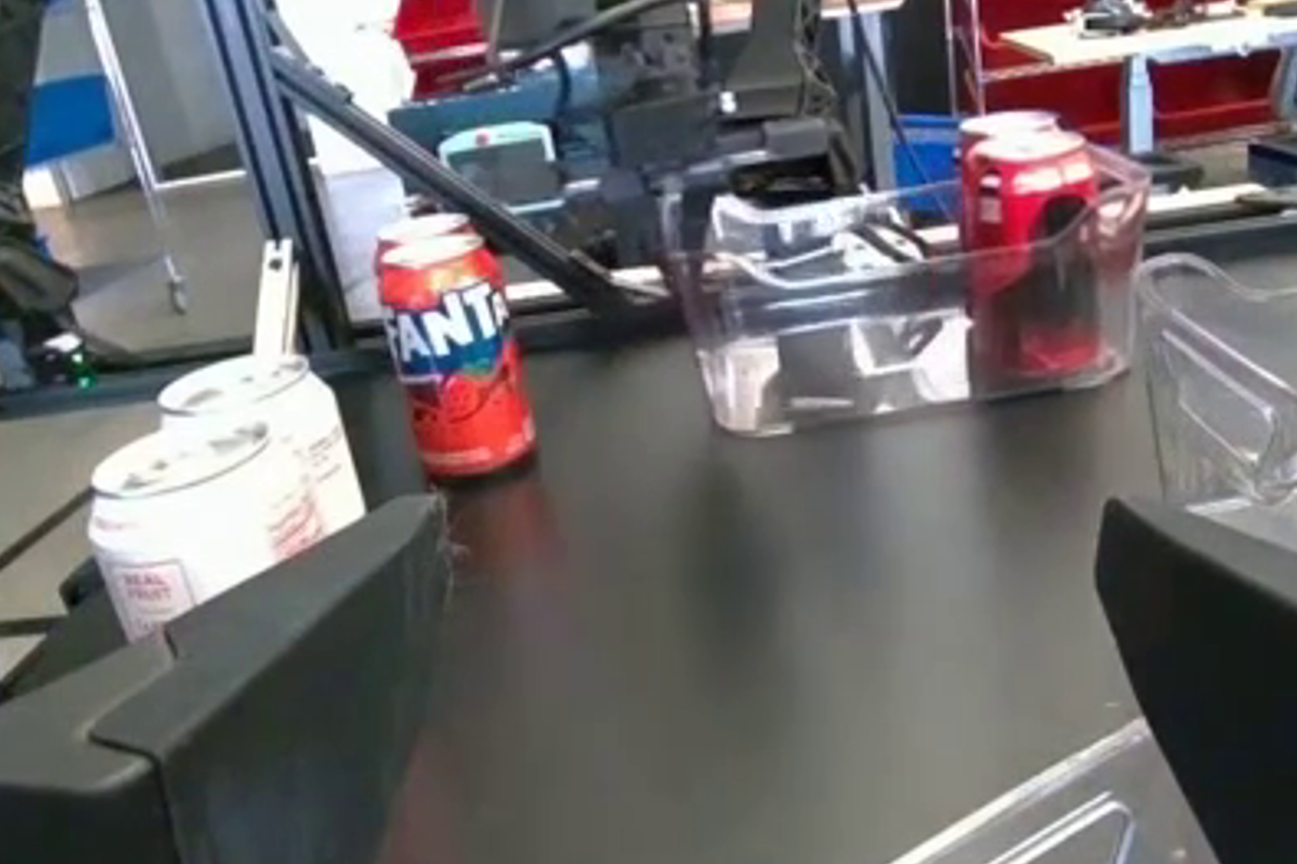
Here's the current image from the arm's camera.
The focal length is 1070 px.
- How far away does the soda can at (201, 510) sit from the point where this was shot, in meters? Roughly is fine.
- About 0.31 m.
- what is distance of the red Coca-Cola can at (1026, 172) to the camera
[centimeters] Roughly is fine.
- About 54 cm.
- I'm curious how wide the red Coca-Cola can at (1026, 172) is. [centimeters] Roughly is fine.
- About 6 cm.
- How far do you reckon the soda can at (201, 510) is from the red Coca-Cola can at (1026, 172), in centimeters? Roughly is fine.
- About 41 cm.
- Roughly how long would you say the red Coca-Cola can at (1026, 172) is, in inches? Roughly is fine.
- About 5 in.
